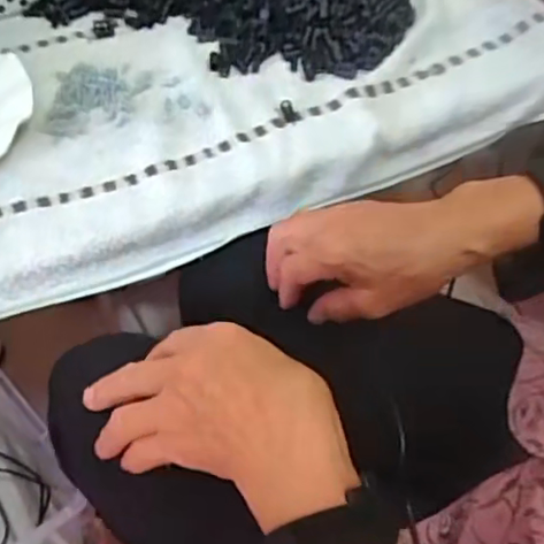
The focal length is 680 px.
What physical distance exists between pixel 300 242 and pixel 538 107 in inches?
10.76

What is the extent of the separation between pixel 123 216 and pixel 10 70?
0.185m

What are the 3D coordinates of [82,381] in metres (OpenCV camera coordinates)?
(-0.140, 0.080, 0.483)

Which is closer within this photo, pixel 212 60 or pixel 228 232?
pixel 228 232

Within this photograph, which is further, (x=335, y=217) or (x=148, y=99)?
(x=148, y=99)

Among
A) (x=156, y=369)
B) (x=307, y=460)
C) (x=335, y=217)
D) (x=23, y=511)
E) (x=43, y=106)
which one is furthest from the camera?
(x=23, y=511)

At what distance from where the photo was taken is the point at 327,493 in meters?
0.301

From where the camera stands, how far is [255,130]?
1.863 ft

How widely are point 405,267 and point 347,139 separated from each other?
0.160 m

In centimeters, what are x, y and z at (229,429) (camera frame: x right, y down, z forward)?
(-2.2, 7.9, 33.6)

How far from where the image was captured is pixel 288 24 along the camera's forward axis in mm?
635

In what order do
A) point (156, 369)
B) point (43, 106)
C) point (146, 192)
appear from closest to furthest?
point (156, 369) < point (146, 192) < point (43, 106)

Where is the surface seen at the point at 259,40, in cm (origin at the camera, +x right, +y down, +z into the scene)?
(-1.6, -19.7, 62.7)

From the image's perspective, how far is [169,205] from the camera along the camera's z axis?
509 mm

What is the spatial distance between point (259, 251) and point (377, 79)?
0.576 feet

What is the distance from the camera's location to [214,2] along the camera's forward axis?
65.9 centimetres

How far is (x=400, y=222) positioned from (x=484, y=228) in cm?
4.9

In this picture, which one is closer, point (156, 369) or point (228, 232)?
point (156, 369)

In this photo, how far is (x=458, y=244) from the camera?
1.450 ft

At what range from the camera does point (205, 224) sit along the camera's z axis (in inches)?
20.93

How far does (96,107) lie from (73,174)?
7.9 centimetres

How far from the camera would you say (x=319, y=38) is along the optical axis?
2.059ft

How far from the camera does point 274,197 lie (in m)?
0.549
